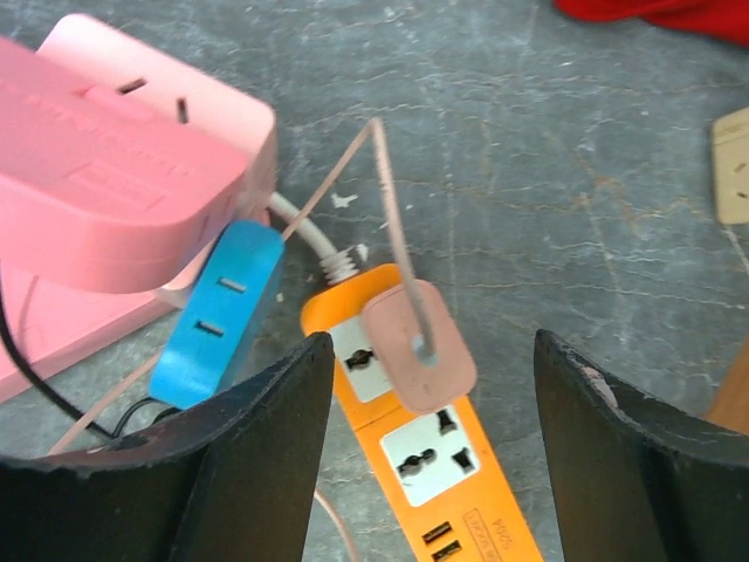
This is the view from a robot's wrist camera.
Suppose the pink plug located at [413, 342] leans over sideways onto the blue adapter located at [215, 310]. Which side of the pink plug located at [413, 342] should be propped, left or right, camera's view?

left

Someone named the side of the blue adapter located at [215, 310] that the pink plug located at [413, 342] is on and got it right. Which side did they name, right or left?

right

